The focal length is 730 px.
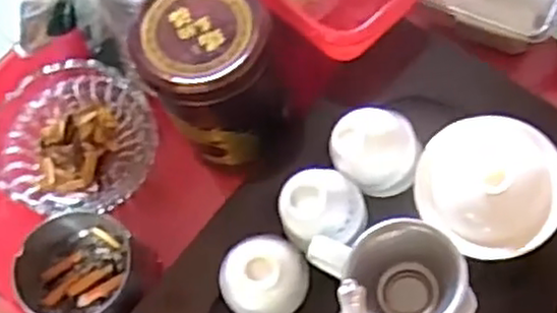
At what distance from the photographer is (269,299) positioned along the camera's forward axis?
0.453 metres

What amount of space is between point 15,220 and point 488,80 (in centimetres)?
39.3

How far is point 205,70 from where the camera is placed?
1.553ft

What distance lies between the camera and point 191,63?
474 mm

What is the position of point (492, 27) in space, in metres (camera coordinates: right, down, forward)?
(0.170, -0.103, 0.576)

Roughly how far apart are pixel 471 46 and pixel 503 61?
33mm

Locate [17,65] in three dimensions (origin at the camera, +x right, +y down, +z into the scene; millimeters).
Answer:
(-205, -71, 633)

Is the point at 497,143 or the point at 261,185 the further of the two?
the point at 261,185

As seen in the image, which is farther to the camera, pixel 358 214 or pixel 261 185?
pixel 261 185

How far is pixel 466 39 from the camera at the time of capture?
0.600m

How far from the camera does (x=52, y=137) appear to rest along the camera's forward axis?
608 millimetres

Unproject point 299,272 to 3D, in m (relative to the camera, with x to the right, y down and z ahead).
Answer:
(0.014, 0.076, 0.478)

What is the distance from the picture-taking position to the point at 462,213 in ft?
1.490

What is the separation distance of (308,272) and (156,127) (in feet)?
0.591

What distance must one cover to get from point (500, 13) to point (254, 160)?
0.227 meters

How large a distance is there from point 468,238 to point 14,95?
0.371 m

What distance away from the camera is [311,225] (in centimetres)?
45.4

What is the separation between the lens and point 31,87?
62.0 cm

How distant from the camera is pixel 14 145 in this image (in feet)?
2.019
